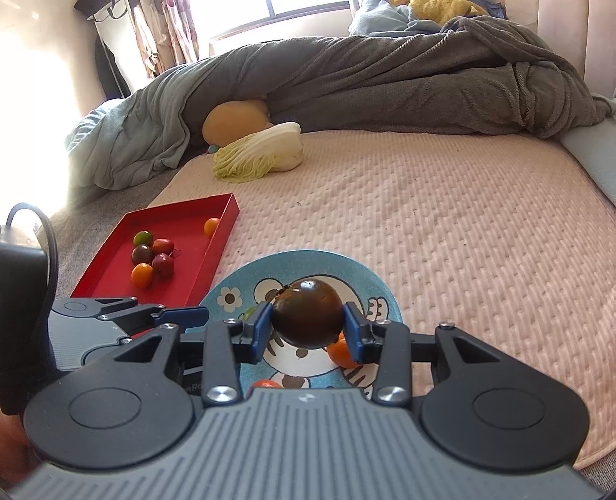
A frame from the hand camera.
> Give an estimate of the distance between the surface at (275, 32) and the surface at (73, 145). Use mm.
1958mm
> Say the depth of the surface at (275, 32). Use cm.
187.4cm
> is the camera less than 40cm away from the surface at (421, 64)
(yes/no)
no
